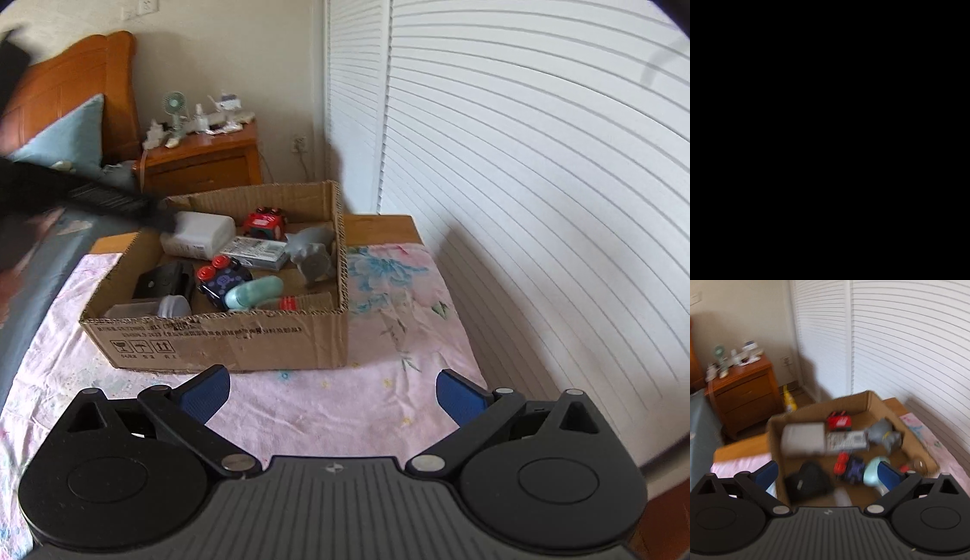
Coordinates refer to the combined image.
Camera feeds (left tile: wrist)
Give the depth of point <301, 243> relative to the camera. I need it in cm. Roughly 31.6 cm.
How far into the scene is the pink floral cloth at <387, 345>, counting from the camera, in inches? Its depth is about 12.1 in.
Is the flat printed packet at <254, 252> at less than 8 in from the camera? No.
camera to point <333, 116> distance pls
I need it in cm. Roughly 123.5 cm from the viewpoint.
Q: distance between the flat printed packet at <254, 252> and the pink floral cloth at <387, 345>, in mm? It comes to 191 mm.
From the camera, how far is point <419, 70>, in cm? I'd estimate 47.7 cm.
